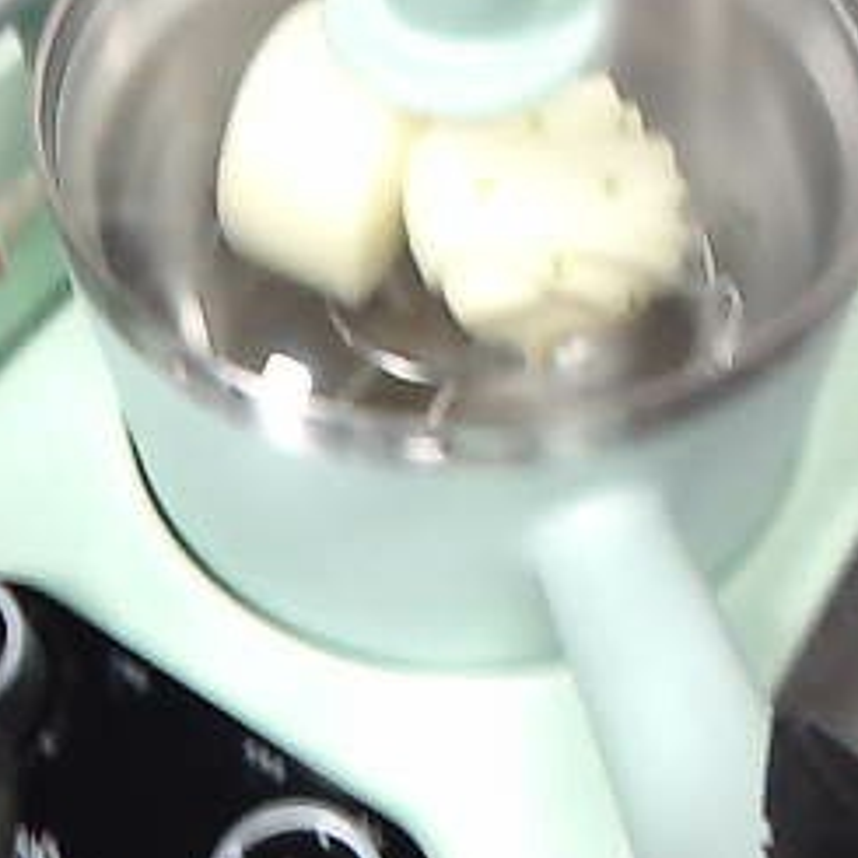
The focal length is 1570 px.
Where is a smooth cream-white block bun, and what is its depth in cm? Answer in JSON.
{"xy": [309, 148], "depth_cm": 31.0}
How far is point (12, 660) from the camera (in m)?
0.302
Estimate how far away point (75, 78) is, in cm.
29.6
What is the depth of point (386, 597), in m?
0.294
